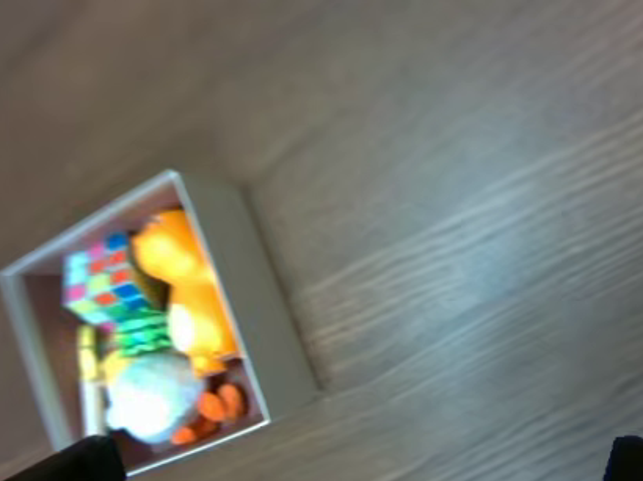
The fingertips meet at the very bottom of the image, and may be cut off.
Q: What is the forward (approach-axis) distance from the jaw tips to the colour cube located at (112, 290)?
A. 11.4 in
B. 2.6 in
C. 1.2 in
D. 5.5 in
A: A. 11.4 in
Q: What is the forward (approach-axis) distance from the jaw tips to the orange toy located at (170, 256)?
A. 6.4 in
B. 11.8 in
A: B. 11.8 in
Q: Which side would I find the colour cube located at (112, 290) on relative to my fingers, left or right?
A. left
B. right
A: A. left
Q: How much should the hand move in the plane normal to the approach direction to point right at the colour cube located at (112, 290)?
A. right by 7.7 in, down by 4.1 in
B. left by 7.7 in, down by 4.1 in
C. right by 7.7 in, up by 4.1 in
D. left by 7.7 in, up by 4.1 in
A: B. left by 7.7 in, down by 4.1 in
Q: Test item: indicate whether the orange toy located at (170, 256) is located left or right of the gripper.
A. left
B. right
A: A. left
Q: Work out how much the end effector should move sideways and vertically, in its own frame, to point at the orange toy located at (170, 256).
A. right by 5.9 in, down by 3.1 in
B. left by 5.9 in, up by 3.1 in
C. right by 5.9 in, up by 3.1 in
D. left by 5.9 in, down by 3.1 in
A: D. left by 5.9 in, down by 3.1 in
